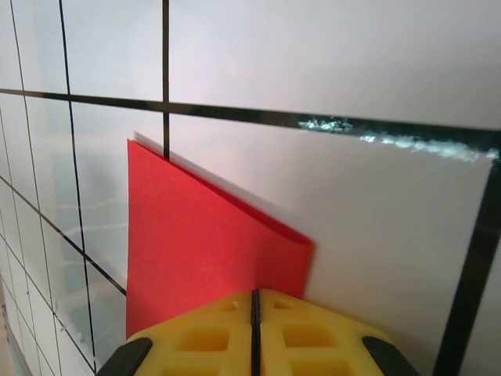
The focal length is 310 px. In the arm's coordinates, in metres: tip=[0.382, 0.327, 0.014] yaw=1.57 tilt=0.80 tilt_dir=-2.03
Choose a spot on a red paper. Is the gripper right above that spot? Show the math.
Red paper: at (202, 246)
Going straight down, the gripper lands at: (262, 302)
Error right in the picture ≈ -0.026 m
Error up in the picture ≈ 0.013 m
Picture right, in the arm's axes = (cos(yaw), sin(yaw)) = (cos(1.57), sin(1.57)) = (0.001, 1.000)
Picture up, in the arm's axes = (-sin(yaw), cos(yaw)) = (-1.000, 0.001)
Move = error right × picture right + error up × picture up = -0.026 × (0.001, 1.000) + 0.013 × (-1.000, 0.001) = (-0.013, -0.026) m
Goal = tip + move = (0.382, 0.327) + (-0.013, -0.026) = (0.369, 0.301) m
Distance to move = √((-0.013)² + (-0.026)²) = 0.029 m
Lined up (within 0.02 m)? 0.029 ≥ 0.02, so no
